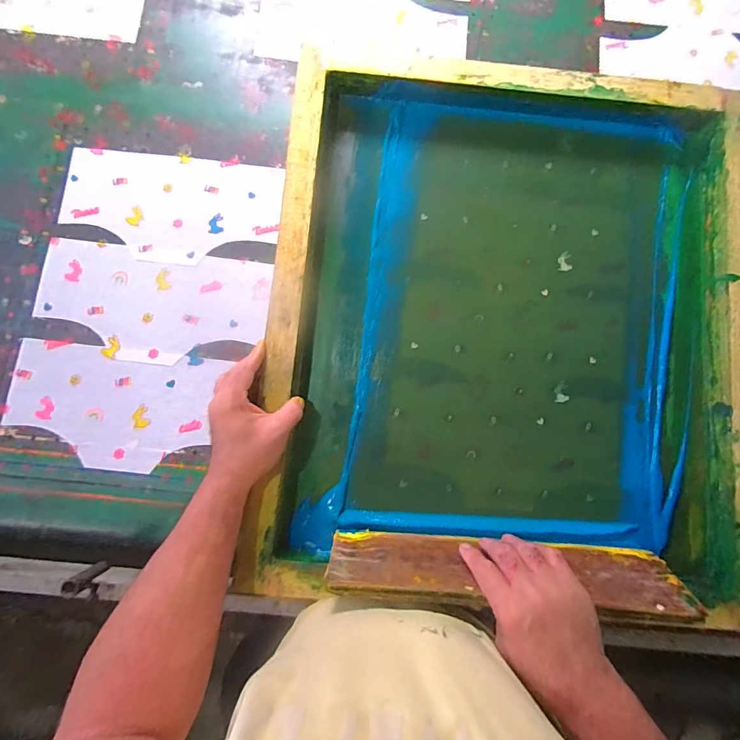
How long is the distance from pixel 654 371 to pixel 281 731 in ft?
1.865

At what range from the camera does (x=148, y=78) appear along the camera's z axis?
0.612 meters

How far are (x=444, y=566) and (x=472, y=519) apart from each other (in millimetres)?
98

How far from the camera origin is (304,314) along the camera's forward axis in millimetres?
546

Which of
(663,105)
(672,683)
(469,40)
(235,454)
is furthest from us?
(672,683)

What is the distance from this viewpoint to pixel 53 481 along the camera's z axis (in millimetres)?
562

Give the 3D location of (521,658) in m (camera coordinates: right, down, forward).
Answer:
(0.138, 0.256, 0.370)

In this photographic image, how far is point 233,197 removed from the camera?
584 mm

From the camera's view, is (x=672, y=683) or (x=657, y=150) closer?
(x=657, y=150)

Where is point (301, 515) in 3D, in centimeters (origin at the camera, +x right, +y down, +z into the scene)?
(-8.2, 18.1, 53.6)

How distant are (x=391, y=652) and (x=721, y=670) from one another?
1.948 meters

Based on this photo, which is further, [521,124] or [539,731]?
[521,124]

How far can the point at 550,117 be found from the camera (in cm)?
55.4

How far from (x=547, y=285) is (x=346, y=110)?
15.04 inches

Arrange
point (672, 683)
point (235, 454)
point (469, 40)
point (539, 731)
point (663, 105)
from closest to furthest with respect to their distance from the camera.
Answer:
1. point (539, 731)
2. point (235, 454)
3. point (663, 105)
4. point (469, 40)
5. point (672, 683)

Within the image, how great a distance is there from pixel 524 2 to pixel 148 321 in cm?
74.3

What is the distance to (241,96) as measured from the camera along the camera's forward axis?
1.958 ft

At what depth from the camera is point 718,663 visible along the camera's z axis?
151.1 centimetres

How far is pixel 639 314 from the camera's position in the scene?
1.776ft

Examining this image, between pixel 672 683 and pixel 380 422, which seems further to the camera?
pixel 672 683

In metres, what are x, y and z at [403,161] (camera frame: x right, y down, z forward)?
(0.052, -0.310, 0.578)

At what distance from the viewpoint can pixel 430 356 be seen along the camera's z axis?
0.554m

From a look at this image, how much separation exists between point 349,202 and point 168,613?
0.522 meters
